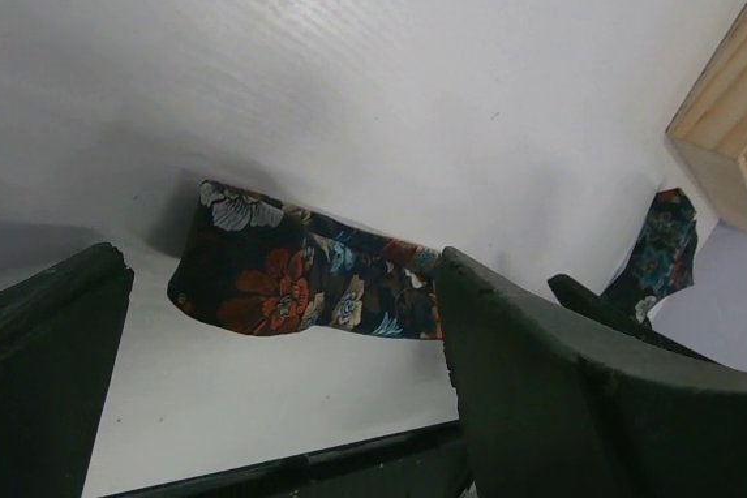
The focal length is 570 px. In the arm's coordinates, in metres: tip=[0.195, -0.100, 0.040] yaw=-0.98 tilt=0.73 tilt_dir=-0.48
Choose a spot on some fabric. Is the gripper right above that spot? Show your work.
Fabric: at (283, 270)
Where the gripper would land: (249, 229)
Gap right in the picture ≈ 0.008 m
Gap up in the picture ≈ -0.016 m
Picture right, in the arm's axes = (cos(yaw), sin(yaw)) = (cos(-0.98), sin(-0.98)) = (0.557, -0.830)
Picture up, in the arm's axes = (-sin(yaw), cos(yaw)) = (0.830, 0.557)
Move = gap right × picture right + gap up × picture up = 0.008 × (0.557, -0.830) + (-0.016) × (0.830, 0.557) = (-0.009, -0.016) m
Target = tip + move = (0.195, -0.100) + (-0.009, -0.016) = (0.186, -0.116) m
Length of the move = √((-0.009)² + (-0.016)²) = 0.018 m
Lined up (within 0.02 m)? 0.018 < 0.02, so yes
